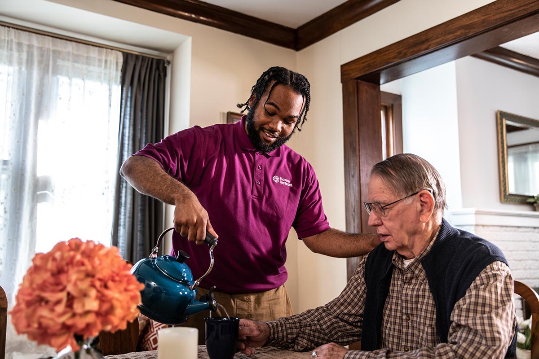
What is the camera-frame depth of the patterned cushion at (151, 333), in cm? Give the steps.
Edges: (142, 315), (142, 351)
Real span across the line of sight ≈ 19.3 cm
Apparent span = 351 - 315 = 36 px
Focal length ≈ 490 px
Depth = focal length · real span / apparent span = 490 · 19.3 / 36 = 262.7 cm
